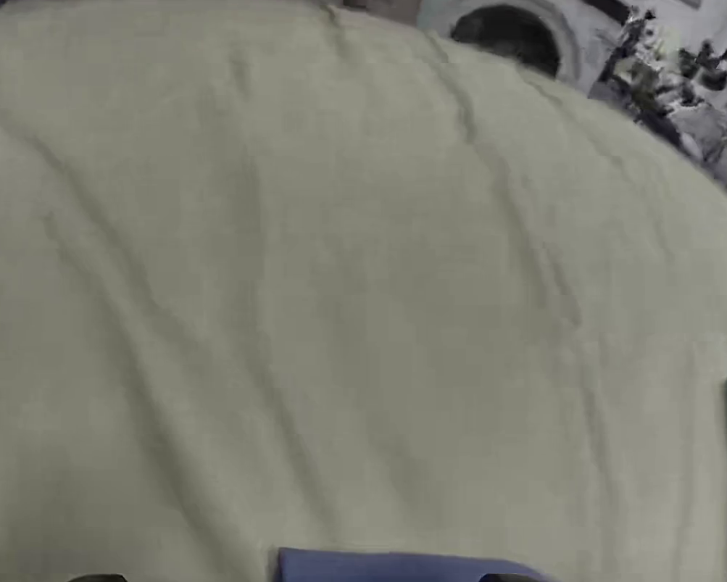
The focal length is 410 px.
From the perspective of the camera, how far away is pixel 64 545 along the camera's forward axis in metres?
0.080

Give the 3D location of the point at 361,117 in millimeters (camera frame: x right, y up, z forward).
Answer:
(2, 125, 284)

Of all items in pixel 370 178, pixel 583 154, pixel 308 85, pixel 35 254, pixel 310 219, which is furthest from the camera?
pixel 583 154

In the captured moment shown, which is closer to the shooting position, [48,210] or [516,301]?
[48,210]

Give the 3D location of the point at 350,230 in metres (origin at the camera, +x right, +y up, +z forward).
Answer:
(-0.006, 0.029, 0.198)

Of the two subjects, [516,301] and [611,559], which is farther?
[516,301]

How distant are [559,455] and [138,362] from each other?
6.72 inches

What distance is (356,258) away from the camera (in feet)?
0.613

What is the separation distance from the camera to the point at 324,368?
0.478 ft

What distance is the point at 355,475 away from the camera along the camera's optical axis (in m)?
0.125

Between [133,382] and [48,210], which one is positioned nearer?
[133,382]

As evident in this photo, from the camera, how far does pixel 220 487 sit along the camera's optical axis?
108 mm

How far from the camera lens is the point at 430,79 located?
1.290 feet

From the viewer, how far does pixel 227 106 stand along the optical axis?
0.248 m

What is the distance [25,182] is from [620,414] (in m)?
0.326

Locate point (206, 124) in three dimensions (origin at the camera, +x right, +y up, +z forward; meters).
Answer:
(-0.089, 0.105, 0.228)

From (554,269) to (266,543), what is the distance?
0.703ft

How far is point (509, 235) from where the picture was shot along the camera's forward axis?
241 mm

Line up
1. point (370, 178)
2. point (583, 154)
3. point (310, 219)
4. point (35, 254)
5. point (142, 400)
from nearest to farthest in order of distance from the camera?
point (142, 400)
point (35, 254)
point (310, 219)
point (370, 178)
point (583, 154)

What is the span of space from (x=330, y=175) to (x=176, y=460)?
0.168 meters

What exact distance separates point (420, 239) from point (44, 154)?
21.0cm

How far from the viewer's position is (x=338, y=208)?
0.206 metres

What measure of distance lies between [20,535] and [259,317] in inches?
4.45
